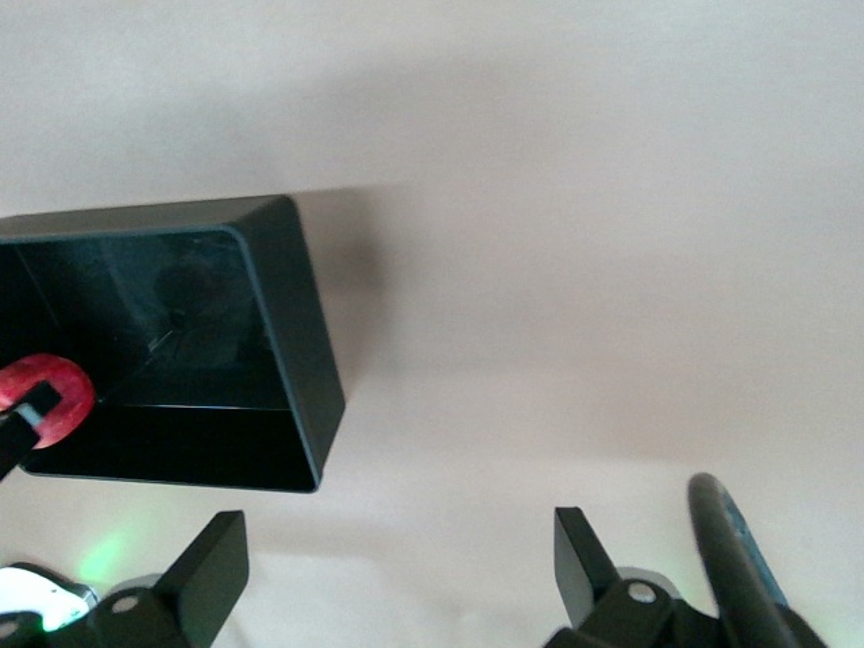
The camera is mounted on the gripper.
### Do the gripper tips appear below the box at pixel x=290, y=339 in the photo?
yes

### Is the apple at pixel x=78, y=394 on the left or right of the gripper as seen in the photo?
left

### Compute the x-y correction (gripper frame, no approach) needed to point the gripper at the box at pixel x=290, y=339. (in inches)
left 3.6 inches; up 1.0 inches

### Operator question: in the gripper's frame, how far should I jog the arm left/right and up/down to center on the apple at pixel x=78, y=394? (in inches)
left 12.4 inches; down 1.6 inches

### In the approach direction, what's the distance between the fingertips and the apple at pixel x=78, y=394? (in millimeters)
316 millimeters

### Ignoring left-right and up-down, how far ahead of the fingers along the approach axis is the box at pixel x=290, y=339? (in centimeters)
22.3 centimeters

